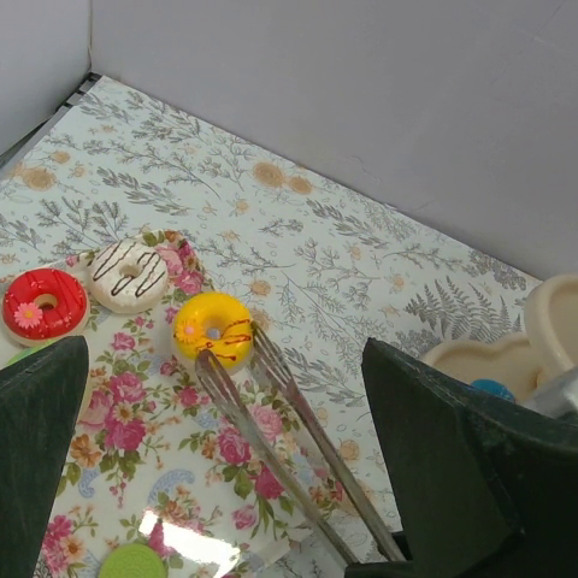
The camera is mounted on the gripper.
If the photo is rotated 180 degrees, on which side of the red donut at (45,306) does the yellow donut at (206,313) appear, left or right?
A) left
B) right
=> A) left
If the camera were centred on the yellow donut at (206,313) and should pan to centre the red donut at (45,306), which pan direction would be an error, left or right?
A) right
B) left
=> A) right
